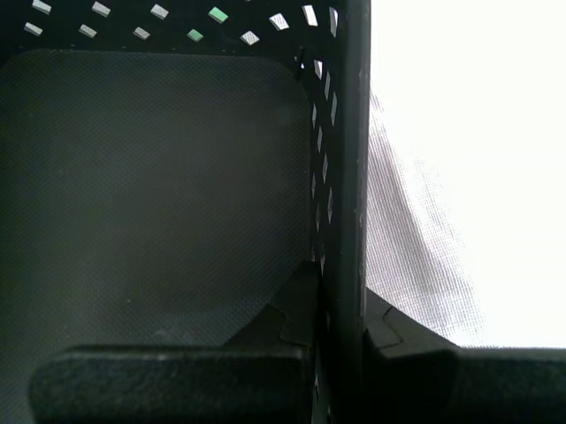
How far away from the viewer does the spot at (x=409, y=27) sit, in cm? 13.9cm
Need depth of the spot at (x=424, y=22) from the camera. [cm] 14.0cm
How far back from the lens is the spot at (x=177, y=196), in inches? 5.0in
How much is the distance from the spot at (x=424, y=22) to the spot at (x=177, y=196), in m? 0.122m
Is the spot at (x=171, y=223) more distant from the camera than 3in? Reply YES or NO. YES
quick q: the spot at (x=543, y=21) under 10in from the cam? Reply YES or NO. YES
